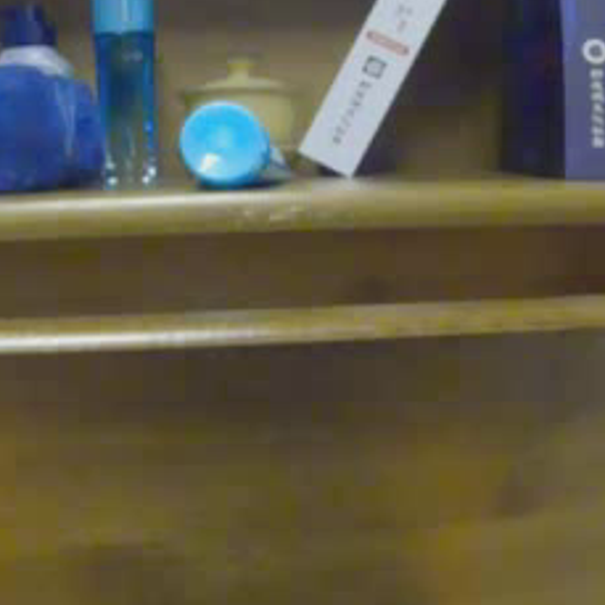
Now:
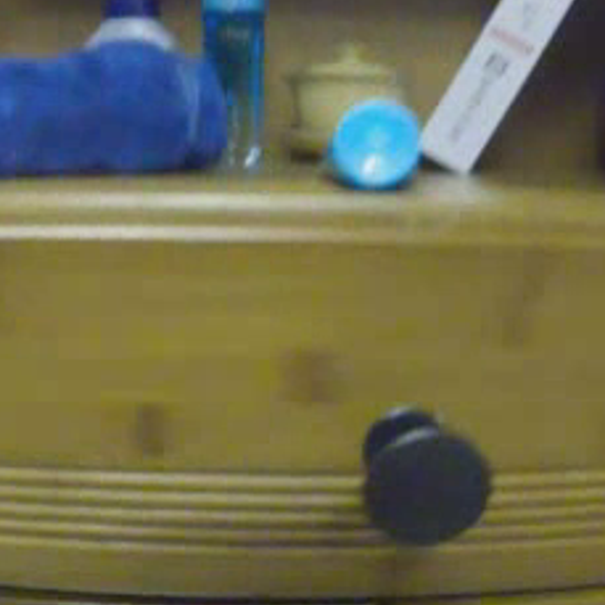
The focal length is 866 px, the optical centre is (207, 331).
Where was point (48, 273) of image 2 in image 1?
moved
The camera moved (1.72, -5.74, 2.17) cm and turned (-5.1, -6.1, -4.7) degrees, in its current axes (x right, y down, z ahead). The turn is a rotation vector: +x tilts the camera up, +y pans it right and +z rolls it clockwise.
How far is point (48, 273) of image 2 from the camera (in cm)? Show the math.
Same point in image 1: it moved, so can't triangulate
Depth ≈ 23.6 cm
